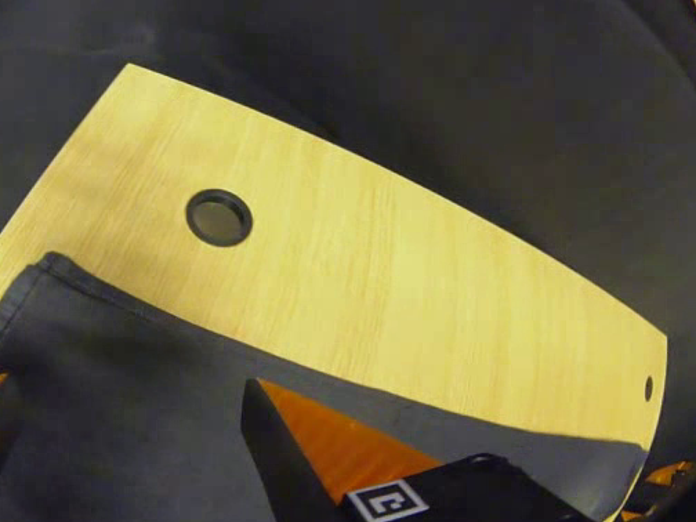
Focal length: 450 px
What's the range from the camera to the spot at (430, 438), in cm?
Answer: 33.5 centimeters
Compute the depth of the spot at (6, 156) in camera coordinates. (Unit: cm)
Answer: 45.8 centimeters
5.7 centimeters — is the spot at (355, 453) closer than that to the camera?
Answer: nope
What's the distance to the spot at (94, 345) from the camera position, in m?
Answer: 0.226 meters
